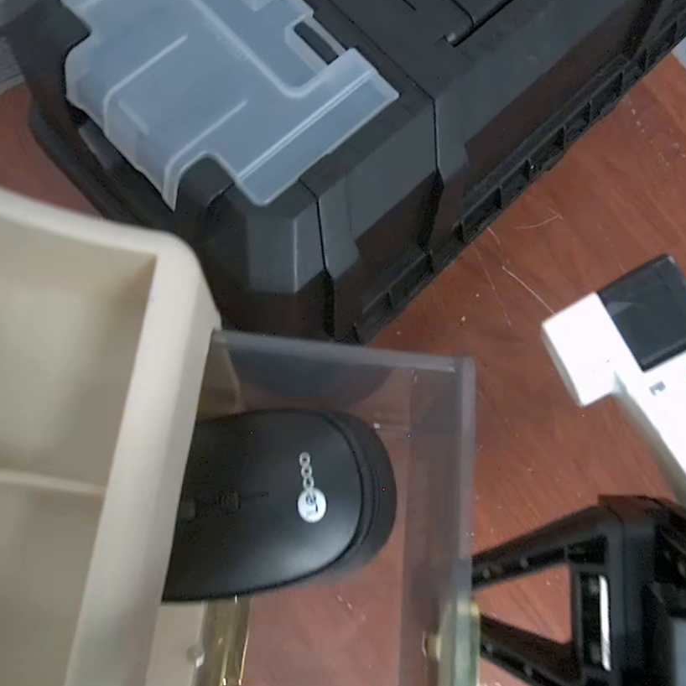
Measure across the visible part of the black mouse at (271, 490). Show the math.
Real span ≈ 5.5 cm
Endpoints: (260, 411), (285, 584)
Span in the image = √((285 − 260)² + (584 − 411)²) = 175 px
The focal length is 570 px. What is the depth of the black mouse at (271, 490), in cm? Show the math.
Depth = focal length × real span / span in the image = 570 × 5.5 / 175 = 17.9 cm
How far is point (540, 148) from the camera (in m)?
0.332
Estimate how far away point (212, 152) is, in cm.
22.9
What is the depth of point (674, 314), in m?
0.184
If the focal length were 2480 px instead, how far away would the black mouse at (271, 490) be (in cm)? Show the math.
Depth = focal length × real span / span in the image = 2480 × 5.5 / 175 = 77.9 cm
